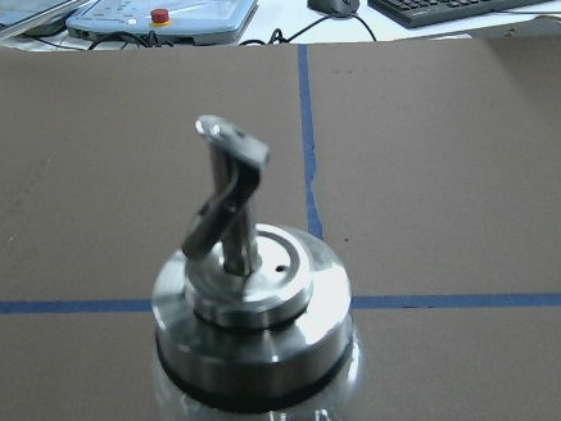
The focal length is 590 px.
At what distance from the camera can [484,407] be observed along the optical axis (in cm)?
31.4

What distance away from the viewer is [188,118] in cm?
55.4

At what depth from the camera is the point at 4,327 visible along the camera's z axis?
0.357 m

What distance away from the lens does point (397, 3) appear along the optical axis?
40.28 inches

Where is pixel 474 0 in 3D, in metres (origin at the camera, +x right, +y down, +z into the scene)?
(0.333, -0.361, 1.017)

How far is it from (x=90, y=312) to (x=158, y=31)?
2.122 feet

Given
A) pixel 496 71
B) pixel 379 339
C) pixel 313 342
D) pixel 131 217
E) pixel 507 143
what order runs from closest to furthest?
pixel 313 342
pixel 379 339
pixel 131 217
pixel 507 143
pixel 496 71

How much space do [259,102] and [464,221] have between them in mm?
240

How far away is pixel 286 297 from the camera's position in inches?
5.55

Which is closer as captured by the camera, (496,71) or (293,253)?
(293,253)

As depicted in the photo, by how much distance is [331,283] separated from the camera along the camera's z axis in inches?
5.96

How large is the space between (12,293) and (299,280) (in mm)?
297

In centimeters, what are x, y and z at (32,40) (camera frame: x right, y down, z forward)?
(-41.1, -28.2, 95.6)

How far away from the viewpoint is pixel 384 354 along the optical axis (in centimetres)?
34.0

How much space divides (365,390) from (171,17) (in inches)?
31.29

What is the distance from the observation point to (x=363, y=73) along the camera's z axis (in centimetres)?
62.3

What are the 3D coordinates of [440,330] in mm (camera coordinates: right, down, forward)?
(93, 70, 354)

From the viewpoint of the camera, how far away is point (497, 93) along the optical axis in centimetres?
58.3

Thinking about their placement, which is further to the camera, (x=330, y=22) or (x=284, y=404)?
(x=330, y=22)

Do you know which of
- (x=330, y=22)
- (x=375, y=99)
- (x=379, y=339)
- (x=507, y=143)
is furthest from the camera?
(x=330, y=22)

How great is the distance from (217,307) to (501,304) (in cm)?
27.6

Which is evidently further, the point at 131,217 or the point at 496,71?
the point at 496,71

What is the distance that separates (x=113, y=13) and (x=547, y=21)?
0.678 m
